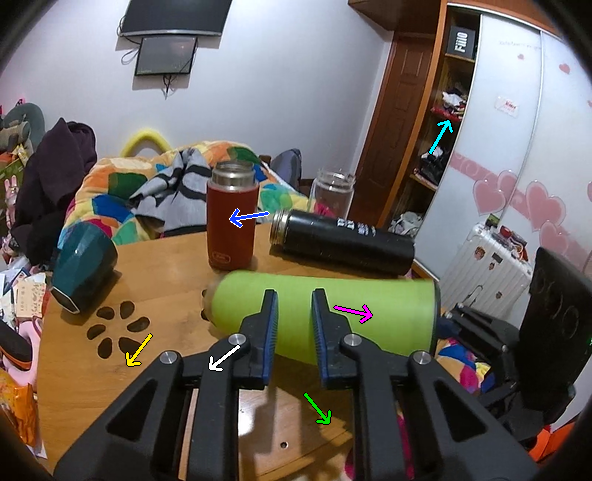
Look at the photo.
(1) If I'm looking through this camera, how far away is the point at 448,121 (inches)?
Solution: approx. 44.7 in
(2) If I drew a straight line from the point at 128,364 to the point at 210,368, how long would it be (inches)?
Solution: approx. 6.4 in
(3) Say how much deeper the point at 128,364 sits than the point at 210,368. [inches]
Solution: approx. 3.0 in
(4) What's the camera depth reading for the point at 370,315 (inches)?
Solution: approx. 4.6 in
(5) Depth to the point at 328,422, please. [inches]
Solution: approx. 5.4 in
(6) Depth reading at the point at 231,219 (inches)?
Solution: approx. 9.5 in
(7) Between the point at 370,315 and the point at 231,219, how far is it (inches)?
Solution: approx. 7.1 in
